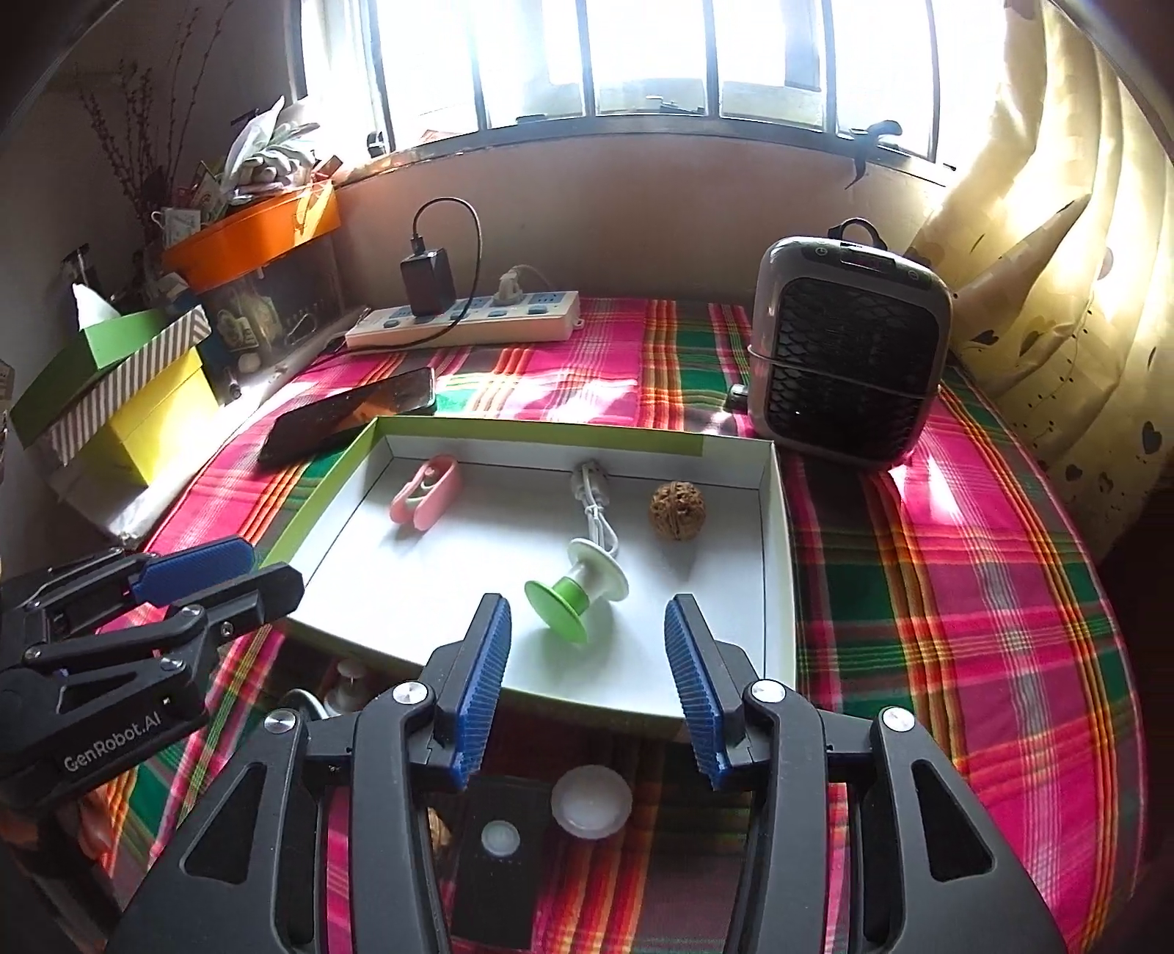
Input: Would the white tray @ 778,529 get closer to the centre if the camera's view shifted left?
Output: no
Input: Pulling the white tray @ 778,529 to centre it in the picture: is the leading edge its right or left side?
Output: left
Input: Picture this frame reflected across its horizontal center line. On which side of the walnut, left or right, does the pink clip land?
Output: left
Input: If I drag the walnut straight away from the pink clip, which way does it move in the image, right or left?
Output: right
